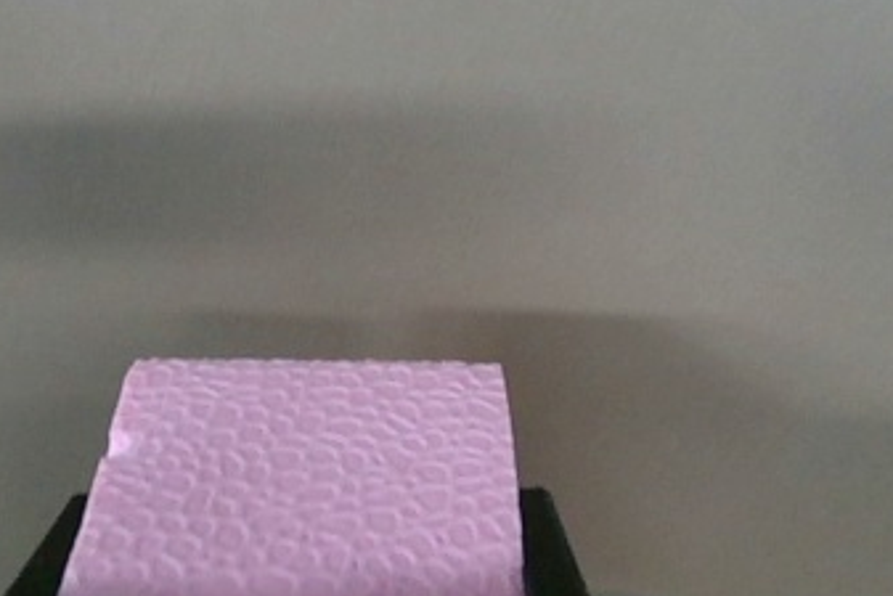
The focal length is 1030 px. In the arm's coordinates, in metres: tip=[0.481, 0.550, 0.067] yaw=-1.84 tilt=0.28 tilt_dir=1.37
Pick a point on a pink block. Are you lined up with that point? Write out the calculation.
Pink block: at (300, 531)
Going straight down, the gripper lands at: (312, 531)
Error right in the image ~ 0.010 m
Error up in the image ~ 0.019 m
Image right, in the arm's axes = (cos(yaw), sin(yaw)) = (cos(-1.84), sin(-1.84)) = (-0.266, -0.964)
Image up, in the arm's axes = (-sin(yaw), cos(yaw)) = (0.964, -0.266)
Move = error right * image right + error up * image up = 0.010 * (-0.266, -0.964) + 0.019 * (0.964, -0.266) = (0.016, -0.015) m
Goal = tip + move = (0.481, 0.550) + (0.016, -0.015) = (0.497, 0.535) m
Length of the move = sqrt(0.016**2 + (-0.015)**2) = 0.022 m
Lined up (within 0.02 m)? 0.022 >= 0.02, so no
